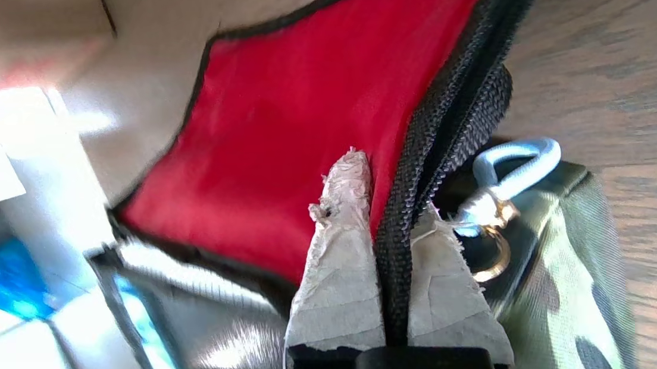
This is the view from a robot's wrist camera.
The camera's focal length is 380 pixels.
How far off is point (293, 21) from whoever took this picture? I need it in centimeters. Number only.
28.7
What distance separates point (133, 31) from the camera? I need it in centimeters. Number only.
44.3
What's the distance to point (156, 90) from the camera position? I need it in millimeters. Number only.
457
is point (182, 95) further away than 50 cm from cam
no
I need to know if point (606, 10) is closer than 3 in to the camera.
no
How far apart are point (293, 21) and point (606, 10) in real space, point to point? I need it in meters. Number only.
0.197
